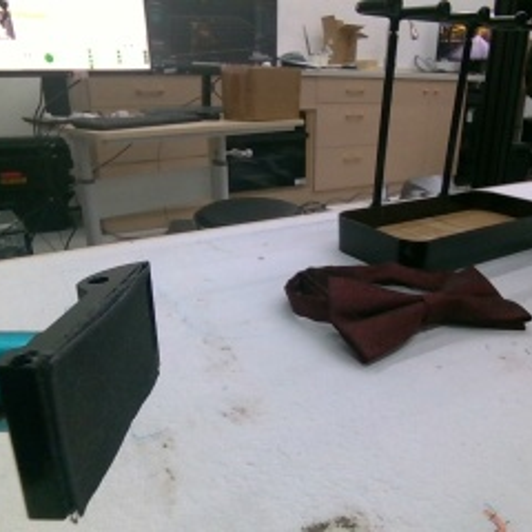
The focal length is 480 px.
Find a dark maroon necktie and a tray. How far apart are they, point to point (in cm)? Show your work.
Dark maroon necktie: pixel (342, 295), depth ~ 27.4 cm
Tray: pixel (389, 238), depth ~ 35.5 cm
Difference across the image ~ 5.6 cm
Depth difference = 35.5 - 27.4 = 8.1 cm
Straight-line distance = sqrt(difference across the image**2 + depth difference**2) = sqrt(5.6**2 + 8.1**2) = 9.8 cm
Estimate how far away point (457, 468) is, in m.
0.181
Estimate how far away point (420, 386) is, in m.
0.230
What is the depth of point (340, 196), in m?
3.131
